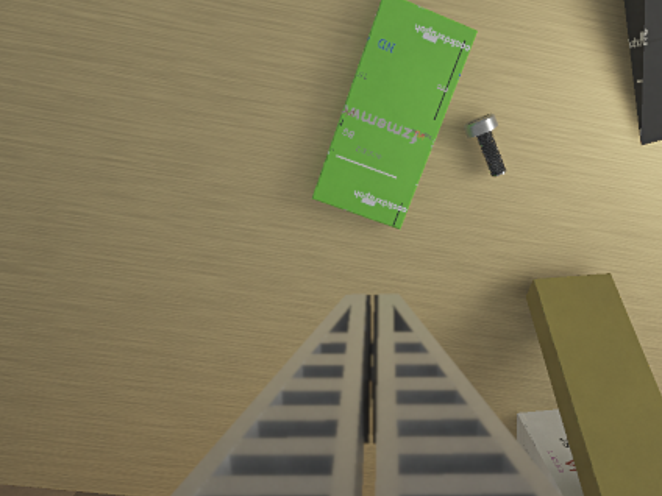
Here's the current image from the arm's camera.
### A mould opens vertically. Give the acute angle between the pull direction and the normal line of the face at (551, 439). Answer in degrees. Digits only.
90

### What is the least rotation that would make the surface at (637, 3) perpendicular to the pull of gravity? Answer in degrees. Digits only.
89

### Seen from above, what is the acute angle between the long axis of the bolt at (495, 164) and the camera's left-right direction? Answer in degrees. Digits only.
65

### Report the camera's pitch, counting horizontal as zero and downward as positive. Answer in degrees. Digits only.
74

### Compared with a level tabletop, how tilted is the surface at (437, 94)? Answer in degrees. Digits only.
0

